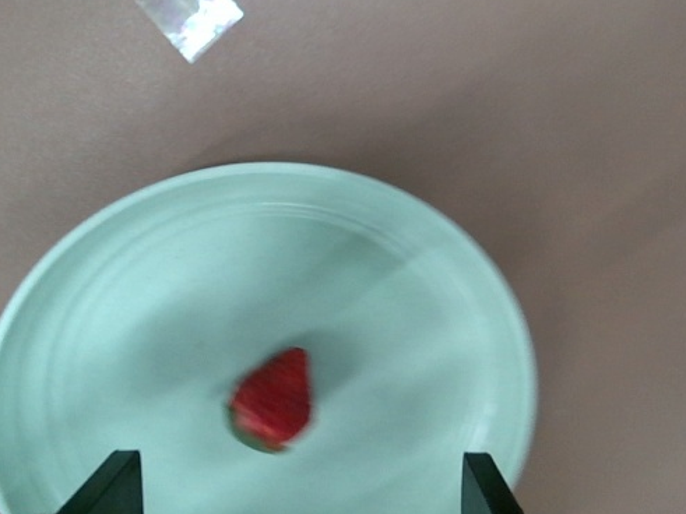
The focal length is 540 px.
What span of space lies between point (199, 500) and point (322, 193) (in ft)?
0.447

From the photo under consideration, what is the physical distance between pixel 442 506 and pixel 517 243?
11.4 cm

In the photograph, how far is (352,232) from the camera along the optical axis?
196 mm

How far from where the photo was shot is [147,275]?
0.191 metres

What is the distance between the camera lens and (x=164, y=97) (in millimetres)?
181

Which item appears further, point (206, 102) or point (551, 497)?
point (551, 497)

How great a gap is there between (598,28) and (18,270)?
225 mm

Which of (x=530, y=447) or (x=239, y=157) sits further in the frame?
(x=530, y=447)

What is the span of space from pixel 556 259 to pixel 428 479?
0.106m

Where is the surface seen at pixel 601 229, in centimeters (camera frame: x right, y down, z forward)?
(10.4, -1.1, 21.8)

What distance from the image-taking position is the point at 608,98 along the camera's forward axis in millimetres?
203

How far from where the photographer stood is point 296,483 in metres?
0.224

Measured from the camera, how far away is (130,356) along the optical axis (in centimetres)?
19.9

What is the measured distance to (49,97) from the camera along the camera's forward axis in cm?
17.6

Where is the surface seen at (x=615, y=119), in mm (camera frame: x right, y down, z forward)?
(104, -52, 206)

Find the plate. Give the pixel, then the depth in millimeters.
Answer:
(139,323), 196 millimeters

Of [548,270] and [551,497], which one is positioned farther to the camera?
[551,497]

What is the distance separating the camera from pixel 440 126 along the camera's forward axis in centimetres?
19.7
